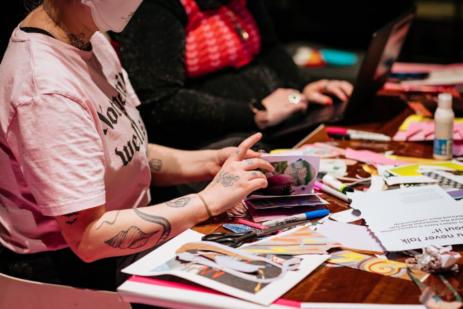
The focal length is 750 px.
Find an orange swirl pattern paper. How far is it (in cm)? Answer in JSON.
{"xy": [371, 264], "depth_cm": 111.7}
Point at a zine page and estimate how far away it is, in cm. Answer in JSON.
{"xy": [289, 175], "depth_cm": 129.5}
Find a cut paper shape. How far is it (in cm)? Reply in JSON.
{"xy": [293, 243], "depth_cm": 116.2}
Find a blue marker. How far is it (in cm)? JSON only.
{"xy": [297, 217], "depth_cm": 124.4}
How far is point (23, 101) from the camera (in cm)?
115.9
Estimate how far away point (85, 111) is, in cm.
121.0
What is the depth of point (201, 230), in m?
1.225
